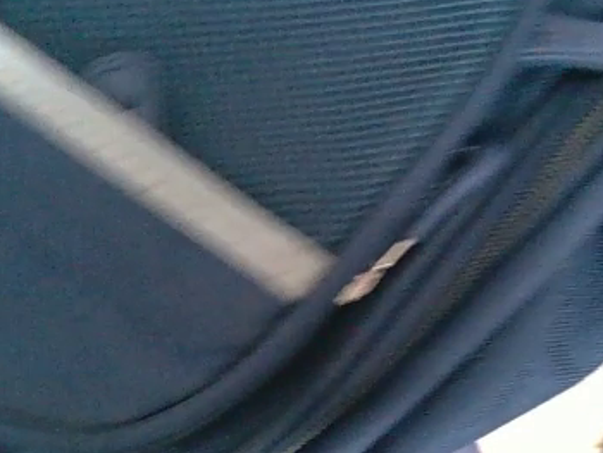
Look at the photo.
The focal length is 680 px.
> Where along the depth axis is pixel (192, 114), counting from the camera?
129 millimeters.
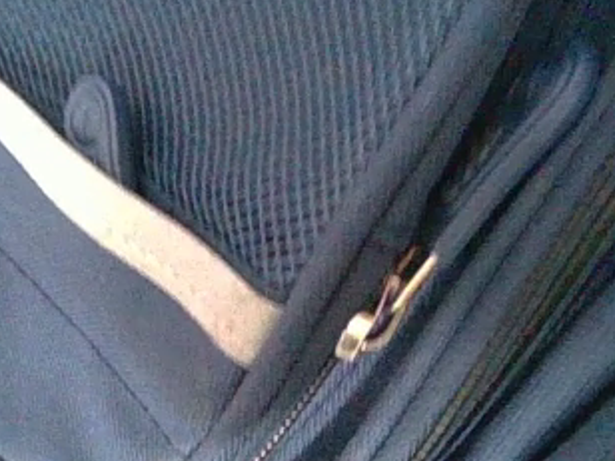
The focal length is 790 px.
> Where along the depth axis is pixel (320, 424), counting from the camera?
112 millimeters.
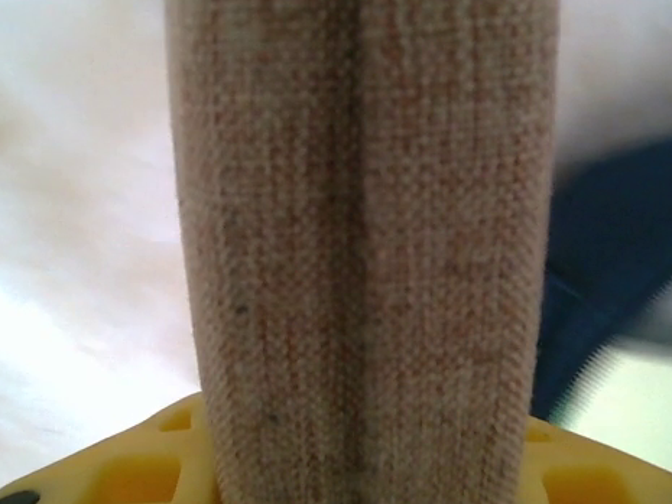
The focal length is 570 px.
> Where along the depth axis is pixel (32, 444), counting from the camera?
196 millimeters.
